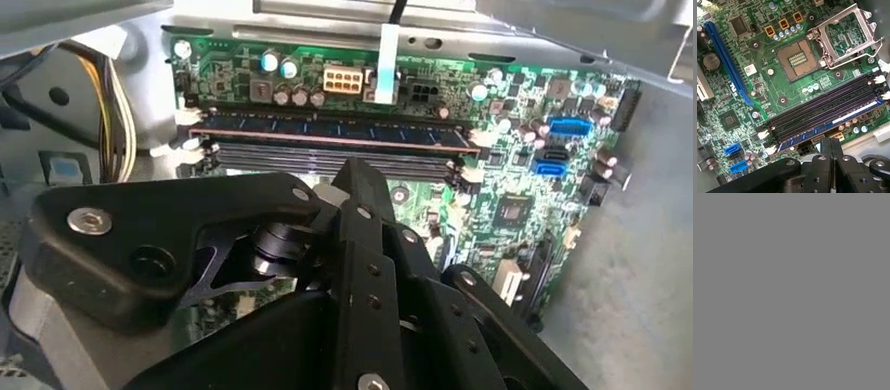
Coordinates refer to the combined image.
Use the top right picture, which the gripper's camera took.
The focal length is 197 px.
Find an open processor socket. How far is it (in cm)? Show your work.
Location: (798, 58)
Opposite edges: (790, 45), (805, 75)
Size in pixels = √((805 − 790)² + (75 − 45)²) = 34 px
Actual size ≈ 4.0 cm
Depth = focal length × actual size ÷ size in pixels = 197 × 4.0 ÷ 34 = 23.2 cm
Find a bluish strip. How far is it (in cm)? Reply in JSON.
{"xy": [831, 123], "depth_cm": 22.1}
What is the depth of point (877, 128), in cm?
25.4
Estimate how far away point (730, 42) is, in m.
0.238
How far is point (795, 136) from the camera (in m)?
0.234
